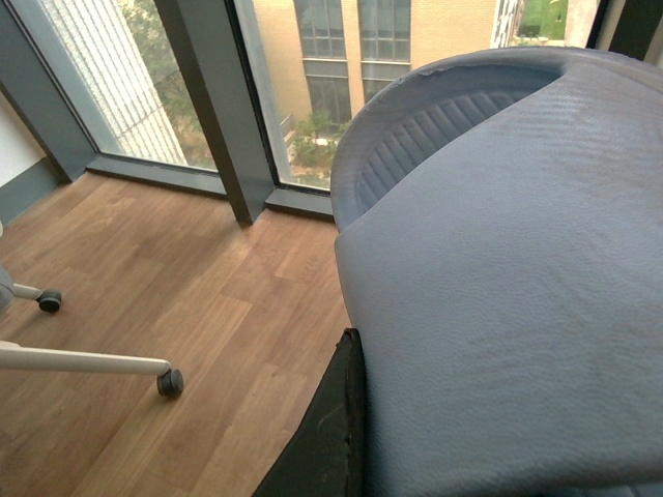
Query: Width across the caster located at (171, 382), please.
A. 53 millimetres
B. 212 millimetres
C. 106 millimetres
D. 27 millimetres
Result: A
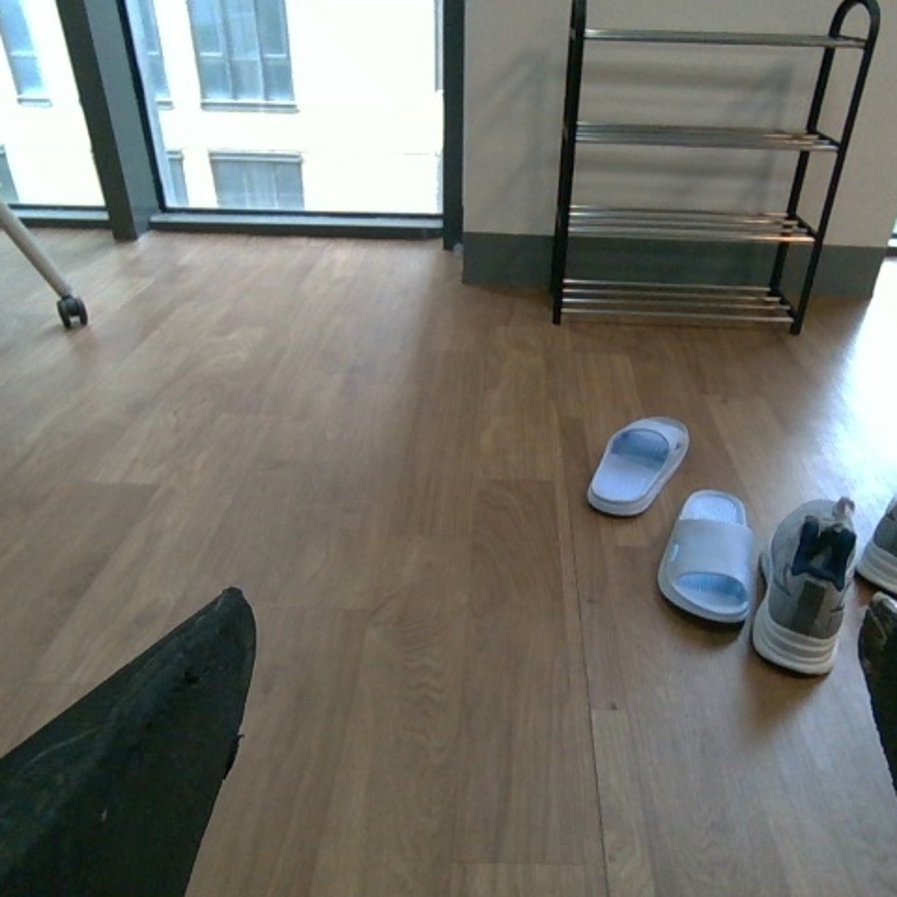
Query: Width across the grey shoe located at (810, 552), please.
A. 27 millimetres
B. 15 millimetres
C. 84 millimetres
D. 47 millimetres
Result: C
